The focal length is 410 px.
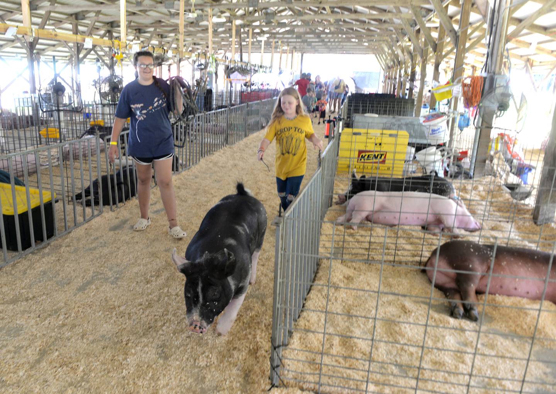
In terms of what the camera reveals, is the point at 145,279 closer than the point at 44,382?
No

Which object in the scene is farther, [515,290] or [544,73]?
[544,73]

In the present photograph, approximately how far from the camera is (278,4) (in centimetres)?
1073

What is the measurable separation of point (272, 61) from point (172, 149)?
56.2 feet

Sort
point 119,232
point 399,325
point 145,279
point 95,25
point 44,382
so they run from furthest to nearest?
point 95,25
point 119,232
point 145,279
point 399,325
point 44,382

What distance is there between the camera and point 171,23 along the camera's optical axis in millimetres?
15430

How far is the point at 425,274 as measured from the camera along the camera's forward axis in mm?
3320

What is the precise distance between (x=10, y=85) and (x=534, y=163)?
1721 cm

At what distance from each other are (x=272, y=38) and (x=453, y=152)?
1526cm

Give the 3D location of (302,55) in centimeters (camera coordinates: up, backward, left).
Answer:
(1076, -3077, -183)

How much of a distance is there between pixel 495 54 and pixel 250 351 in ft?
17.6

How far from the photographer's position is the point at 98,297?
9.71ft

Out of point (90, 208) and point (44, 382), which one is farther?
point (90, 208)

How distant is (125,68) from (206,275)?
91.0ft

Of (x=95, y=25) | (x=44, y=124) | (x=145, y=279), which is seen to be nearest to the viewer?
(x=145, y=279)

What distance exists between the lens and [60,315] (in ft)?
8.94

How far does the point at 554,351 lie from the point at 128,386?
243 centimetres

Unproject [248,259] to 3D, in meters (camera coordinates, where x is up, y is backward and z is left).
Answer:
(-0.38, -2.50, 0.18)

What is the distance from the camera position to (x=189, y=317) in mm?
2123

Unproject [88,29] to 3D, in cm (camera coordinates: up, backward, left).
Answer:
(520, -1254, 587)

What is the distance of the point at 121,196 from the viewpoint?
16.7ft

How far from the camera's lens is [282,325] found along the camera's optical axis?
7.29 ft

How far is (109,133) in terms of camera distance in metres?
7.16
